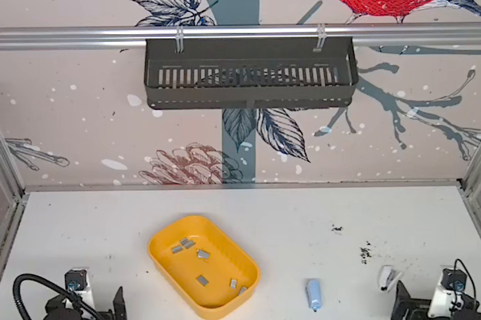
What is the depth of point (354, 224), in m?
1.151
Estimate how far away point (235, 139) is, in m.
1.179
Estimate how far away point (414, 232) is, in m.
1.137
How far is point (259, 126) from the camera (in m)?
1.155
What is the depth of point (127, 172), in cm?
124.9
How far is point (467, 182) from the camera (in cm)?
124.9
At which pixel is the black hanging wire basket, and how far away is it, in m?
(214, 74), 1.075 m
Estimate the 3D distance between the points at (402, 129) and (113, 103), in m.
0.693
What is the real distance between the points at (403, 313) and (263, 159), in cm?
53.7
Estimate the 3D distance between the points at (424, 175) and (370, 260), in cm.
33.9
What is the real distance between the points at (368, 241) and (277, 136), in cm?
33.5
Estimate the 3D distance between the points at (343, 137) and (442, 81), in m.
0.243
